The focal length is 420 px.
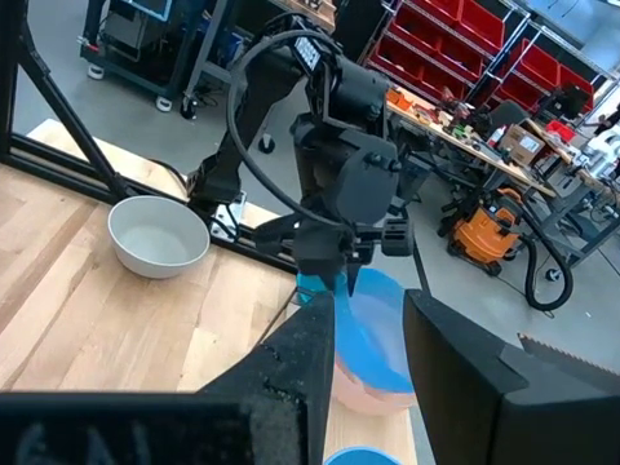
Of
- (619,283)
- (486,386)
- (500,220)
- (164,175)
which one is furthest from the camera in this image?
(619,283)

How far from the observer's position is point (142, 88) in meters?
3.019

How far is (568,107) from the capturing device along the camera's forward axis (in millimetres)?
4220

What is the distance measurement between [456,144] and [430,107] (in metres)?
0.467

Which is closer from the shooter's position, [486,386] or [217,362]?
[486,386]

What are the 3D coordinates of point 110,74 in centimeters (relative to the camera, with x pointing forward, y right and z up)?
(295.6, -138.8, 110.3)

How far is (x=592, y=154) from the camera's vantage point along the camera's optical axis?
10.302 ft

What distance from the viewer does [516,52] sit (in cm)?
439.3

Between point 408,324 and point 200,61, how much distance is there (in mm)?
3102

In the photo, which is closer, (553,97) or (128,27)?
(128,27)

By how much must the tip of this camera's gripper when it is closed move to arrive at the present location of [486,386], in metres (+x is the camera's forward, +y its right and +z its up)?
(-0.048, 0.011, -0.003)

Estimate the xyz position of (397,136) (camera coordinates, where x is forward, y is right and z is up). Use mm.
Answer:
(3105, 655, 719)

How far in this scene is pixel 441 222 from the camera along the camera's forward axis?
3564 mm

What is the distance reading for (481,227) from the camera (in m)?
3.221

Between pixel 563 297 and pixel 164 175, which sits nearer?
pixel 164 175

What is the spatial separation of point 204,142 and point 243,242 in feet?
7.070

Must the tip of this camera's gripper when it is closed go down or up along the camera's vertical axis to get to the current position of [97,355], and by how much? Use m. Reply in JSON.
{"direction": "down", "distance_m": 0.152}

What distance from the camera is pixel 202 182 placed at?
0.784m

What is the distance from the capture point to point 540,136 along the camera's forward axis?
11.475 feet

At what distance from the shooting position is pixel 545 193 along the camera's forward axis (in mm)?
3365

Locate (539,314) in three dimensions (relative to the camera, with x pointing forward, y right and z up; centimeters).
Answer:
(318.7, 179.9, -64.3)

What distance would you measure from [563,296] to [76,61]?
394.2cm

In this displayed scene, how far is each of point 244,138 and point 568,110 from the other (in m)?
4.646

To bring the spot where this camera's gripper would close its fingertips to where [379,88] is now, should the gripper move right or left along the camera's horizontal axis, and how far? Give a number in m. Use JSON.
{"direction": "right", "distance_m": 0.056}

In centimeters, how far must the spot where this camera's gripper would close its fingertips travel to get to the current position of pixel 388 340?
52.4

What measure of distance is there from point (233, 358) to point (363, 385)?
0.256 meters

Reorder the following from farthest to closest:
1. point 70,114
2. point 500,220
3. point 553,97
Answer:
point 553,97 → point 500,220 → point 70,114
